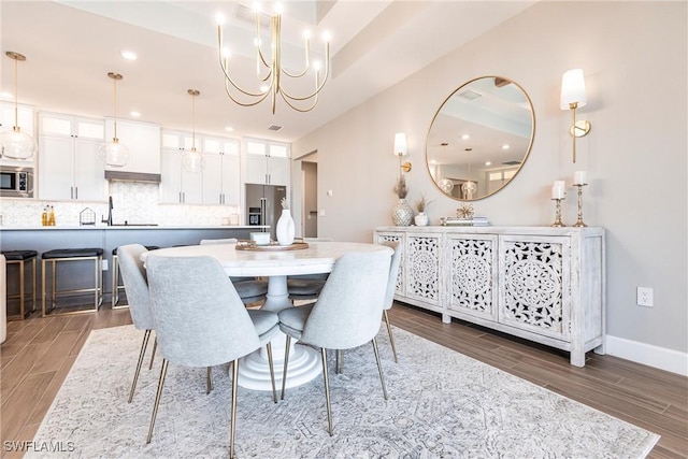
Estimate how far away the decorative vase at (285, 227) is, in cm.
207.8
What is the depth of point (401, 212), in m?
3.602
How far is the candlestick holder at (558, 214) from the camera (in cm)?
238.9
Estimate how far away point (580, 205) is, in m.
2.279
